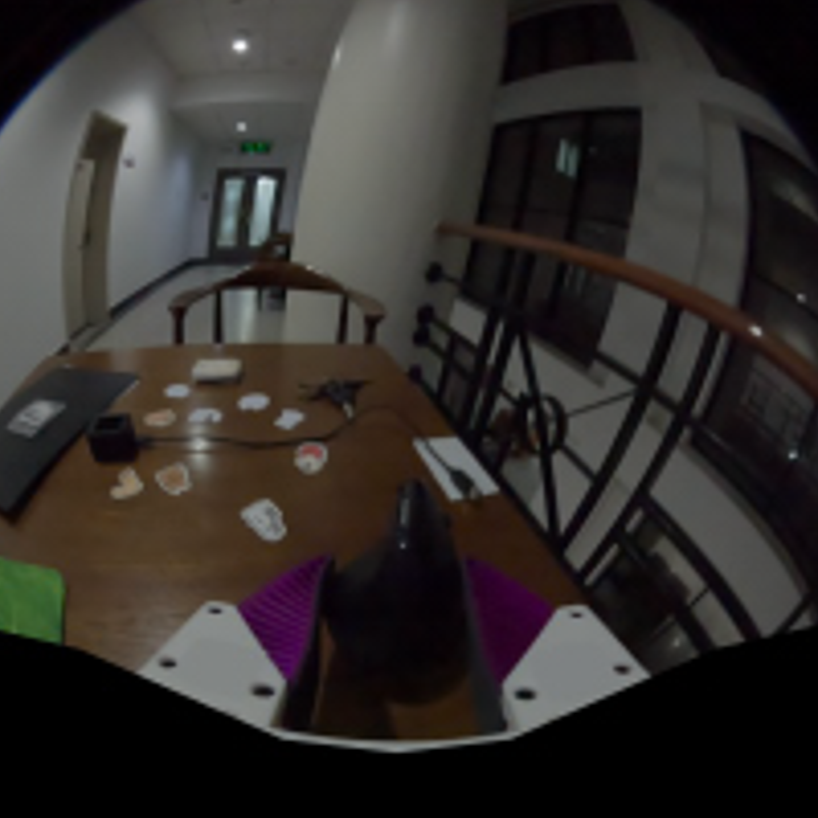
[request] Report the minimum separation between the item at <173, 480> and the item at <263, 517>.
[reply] about 6cm
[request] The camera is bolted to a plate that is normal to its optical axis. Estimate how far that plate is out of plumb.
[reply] about 27 deg
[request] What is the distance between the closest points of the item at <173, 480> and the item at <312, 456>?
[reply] about 10cm
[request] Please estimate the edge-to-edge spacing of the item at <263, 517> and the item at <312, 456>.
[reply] about 5cm
